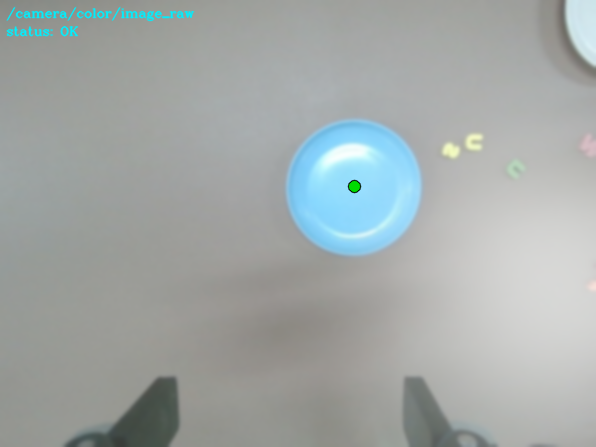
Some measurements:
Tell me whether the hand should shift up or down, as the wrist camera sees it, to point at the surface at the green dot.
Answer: That's a move up.
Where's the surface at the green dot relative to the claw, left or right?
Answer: Confirmed: right.
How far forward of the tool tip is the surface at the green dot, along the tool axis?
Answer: 42.8 cm forward.
